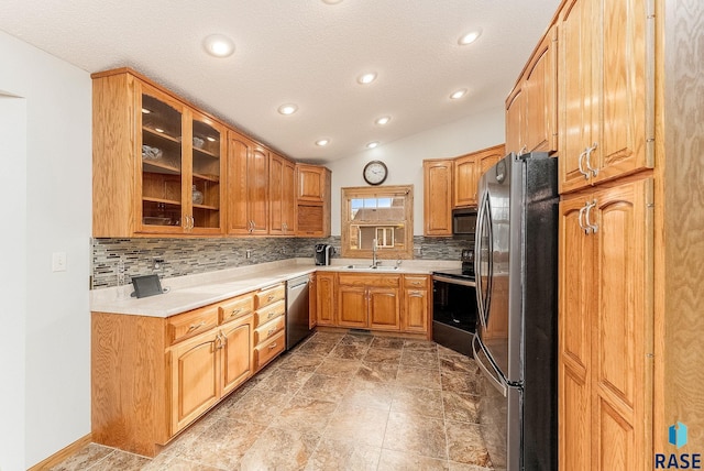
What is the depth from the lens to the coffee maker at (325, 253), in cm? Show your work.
Edge pixels: (324, 243), (324, 266)
True span across the line of sight ~ 33.8 cm
Span in the image = 266 - 243 = 23 px
Focal length ~ 290 px
Depth = focal length * true span / span in the image = 290 * 33.8 / 23 = 426.2 cm
